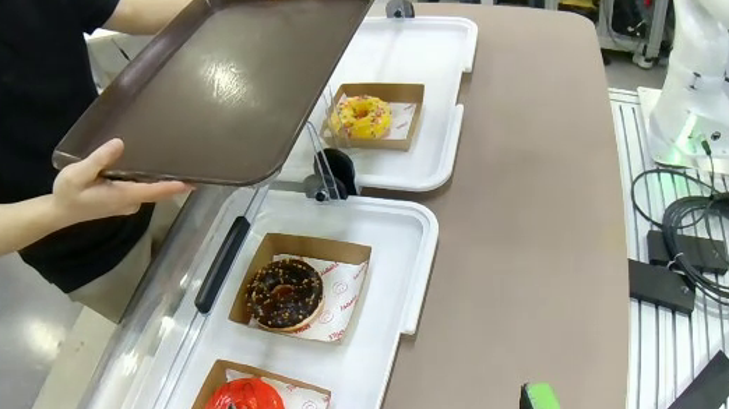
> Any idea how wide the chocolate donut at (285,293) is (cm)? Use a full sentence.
The estimated width of the chocolate donut at (285,293) is 8.9 cm.
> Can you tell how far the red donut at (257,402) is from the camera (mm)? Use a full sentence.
Relative to the camera, the red donut at (257,402) sits at a depth of 505 mm.
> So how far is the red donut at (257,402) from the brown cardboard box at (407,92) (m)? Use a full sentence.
A string stretched from the red donut at (257,402) to the brown cardboard box at (407,92) would measure 0.528 m.
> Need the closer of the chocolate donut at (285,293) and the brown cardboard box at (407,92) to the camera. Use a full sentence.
Of the two, the chocolate donut at (285,293) and the brown cardboard box at (407,92), the one nearest the camera is the chocolate donut.
